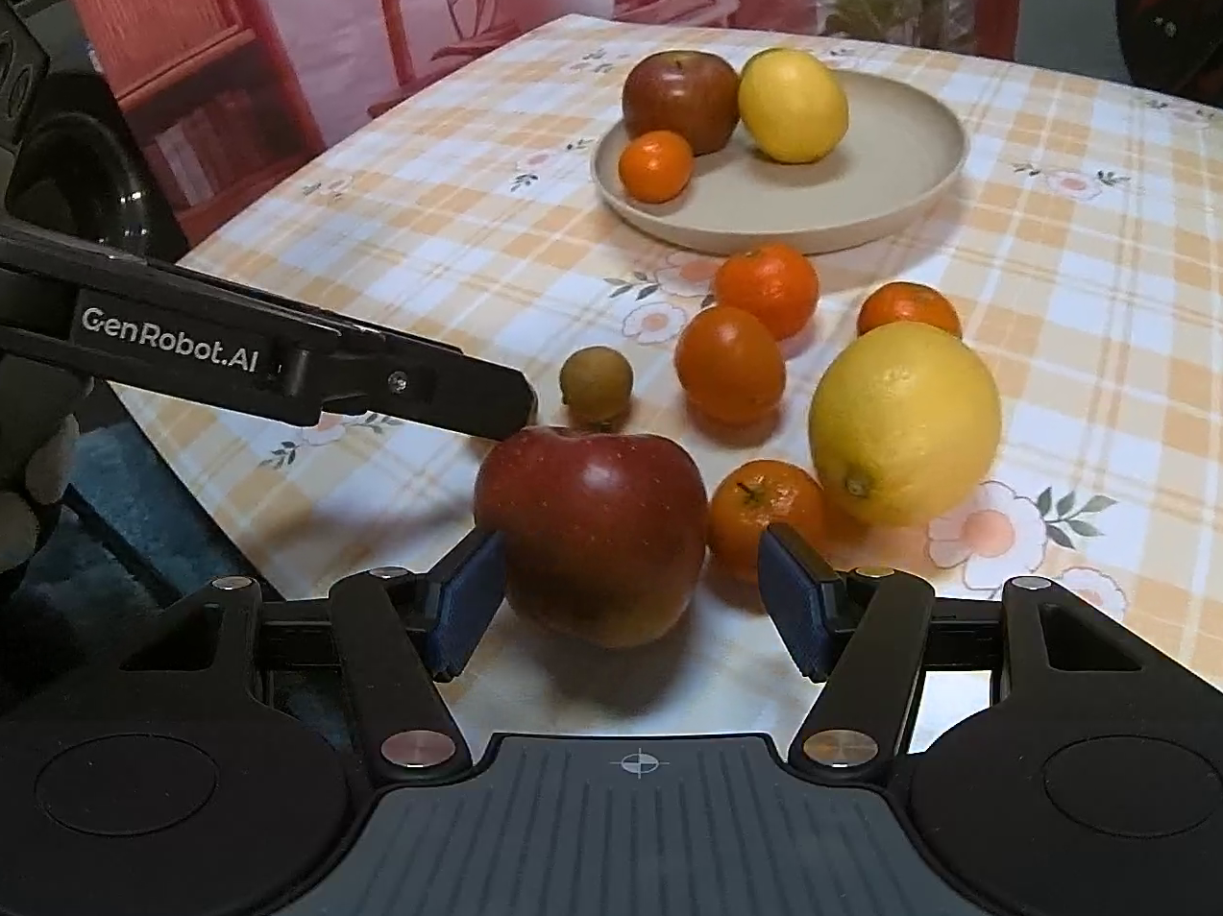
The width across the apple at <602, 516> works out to 41 millimeters.
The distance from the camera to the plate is 350 millimeters.
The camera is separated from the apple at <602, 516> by 129 millimeters.
